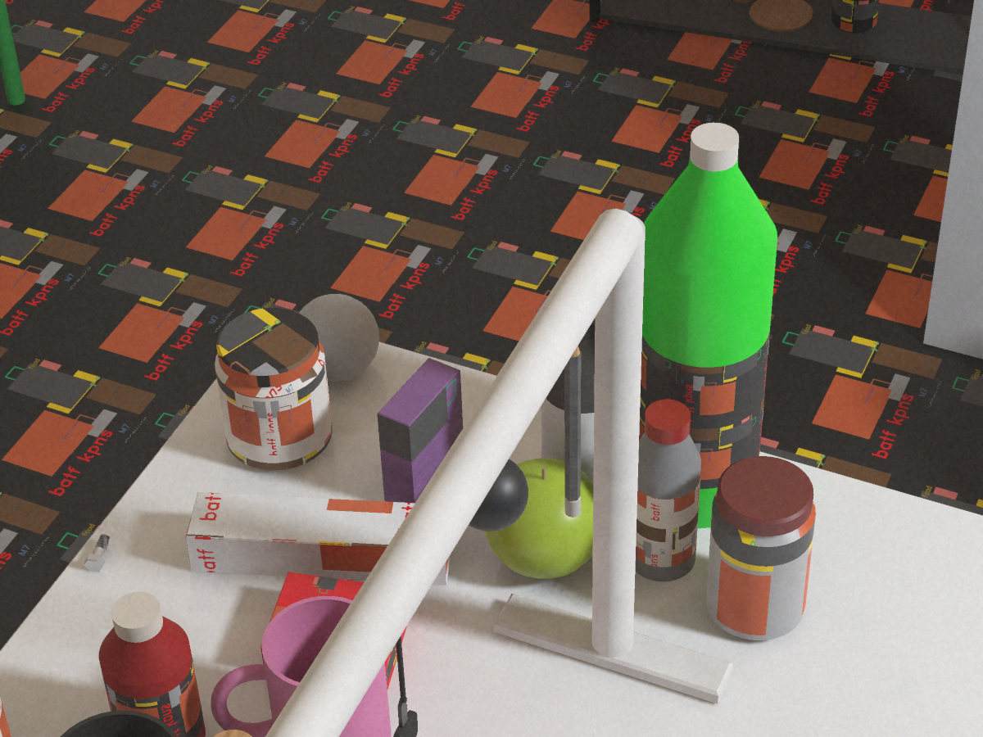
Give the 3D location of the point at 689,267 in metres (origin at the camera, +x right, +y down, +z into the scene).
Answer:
(0.126, -0.064, 1.369)

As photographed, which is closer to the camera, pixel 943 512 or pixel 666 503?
pixel 666 503

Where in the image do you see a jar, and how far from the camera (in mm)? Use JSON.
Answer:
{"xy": [273, 389], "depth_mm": 1521}

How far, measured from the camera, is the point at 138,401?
9.449ft

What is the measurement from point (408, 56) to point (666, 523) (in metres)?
2.122

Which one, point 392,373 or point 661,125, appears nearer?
point 392,373

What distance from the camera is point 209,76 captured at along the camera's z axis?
3439 mm

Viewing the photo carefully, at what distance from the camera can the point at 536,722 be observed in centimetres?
140.0

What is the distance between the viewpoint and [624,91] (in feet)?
11.089

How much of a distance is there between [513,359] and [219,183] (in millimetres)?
2189

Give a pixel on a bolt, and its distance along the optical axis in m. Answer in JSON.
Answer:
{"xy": [97, 554], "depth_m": 1.503}

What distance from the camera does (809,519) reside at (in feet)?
4.561

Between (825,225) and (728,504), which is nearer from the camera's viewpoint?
(728,504)

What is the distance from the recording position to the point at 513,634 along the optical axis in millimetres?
1448

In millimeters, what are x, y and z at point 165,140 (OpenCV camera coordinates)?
(-503, -352, 3314)

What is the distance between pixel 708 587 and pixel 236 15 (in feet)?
7.596

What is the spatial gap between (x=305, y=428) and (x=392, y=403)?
87mm

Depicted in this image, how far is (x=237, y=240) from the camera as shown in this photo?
312.9cm

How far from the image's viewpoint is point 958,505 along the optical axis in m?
2.700
